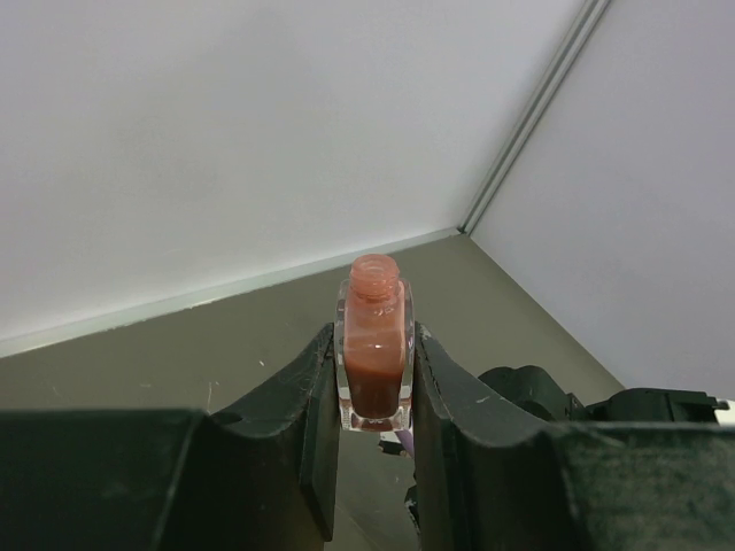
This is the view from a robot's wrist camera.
How far would I have to move to get from pixel 531,20 to the uncapped polish bottle at 376,350 in a straight line? Give it in cm. A rough figure will do. Digits only.
73
Out of pixel 49,64 and the uncapped polish bottle at 376,350, which one is the farther away?
pixel 49,64
Which is farther from the spot the photo was taken from, pixel 670,25 or pixel 306,59?
pixel 670,25
Quick one: pixel 351,520 or pixel 374,309, which is farther out from the camera?
pixel 351,520
Who's closer to the camera, pixel 531,20 or pixel 157,379?
pixel 157,379
